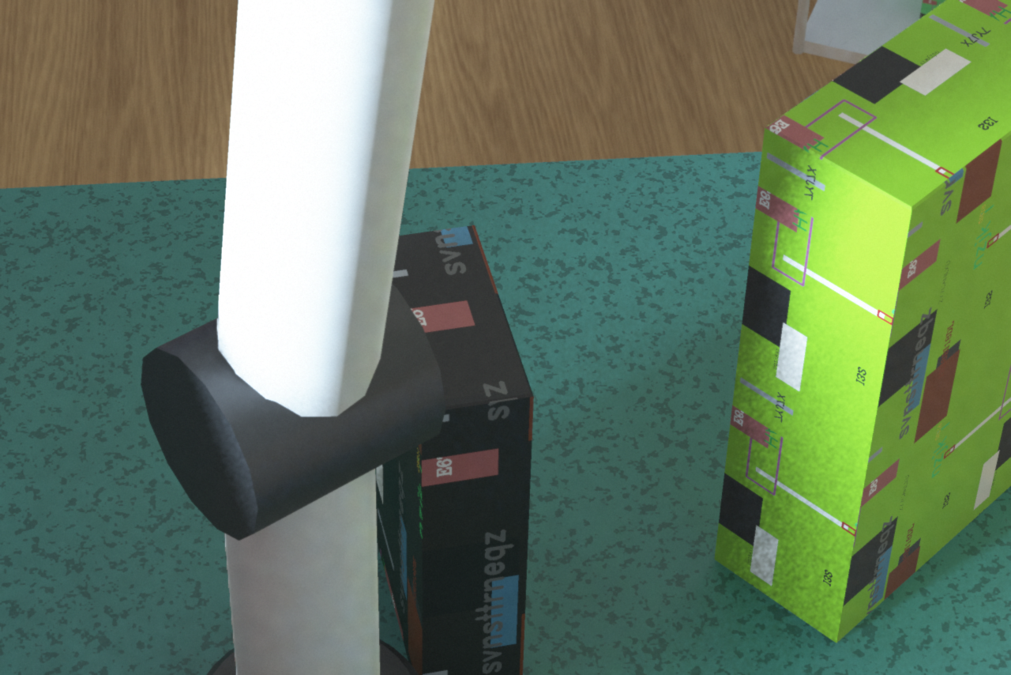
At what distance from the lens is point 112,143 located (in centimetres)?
264.6

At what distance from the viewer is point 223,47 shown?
277.4 centimetres

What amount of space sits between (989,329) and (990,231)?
58 millimetres

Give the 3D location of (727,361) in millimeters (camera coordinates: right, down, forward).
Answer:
(96, 10, 1072)

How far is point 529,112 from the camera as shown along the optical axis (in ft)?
8.855

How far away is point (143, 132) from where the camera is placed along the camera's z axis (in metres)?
2.661

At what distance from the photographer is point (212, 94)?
2711 mm

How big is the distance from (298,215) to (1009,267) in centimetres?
32.7

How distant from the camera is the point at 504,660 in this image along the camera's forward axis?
0.917m

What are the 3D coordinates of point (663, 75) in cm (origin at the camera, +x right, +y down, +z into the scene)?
(17.6, -29.1, 275.2)

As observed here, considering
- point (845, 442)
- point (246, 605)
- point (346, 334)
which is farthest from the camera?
point (845, 442)

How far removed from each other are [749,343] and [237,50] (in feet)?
0.998

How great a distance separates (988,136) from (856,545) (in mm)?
172

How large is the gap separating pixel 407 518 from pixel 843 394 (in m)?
0.162

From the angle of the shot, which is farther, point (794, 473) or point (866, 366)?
point (794, 473)

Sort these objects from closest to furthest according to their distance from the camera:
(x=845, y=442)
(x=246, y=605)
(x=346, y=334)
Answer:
(x=346, y=334)
(x=246, y=605)
(x=845, y=442)

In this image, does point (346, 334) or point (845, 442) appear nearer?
point (346, 334)

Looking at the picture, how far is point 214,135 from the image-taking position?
2.659m

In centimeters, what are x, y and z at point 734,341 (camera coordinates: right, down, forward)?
(10.0, 0.2, 108.2)

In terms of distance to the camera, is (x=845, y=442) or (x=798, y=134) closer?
(x=798, y=134)

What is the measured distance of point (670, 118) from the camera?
2696 millimetres

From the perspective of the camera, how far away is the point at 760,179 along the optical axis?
85.2cm

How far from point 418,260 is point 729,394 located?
230 millimetres
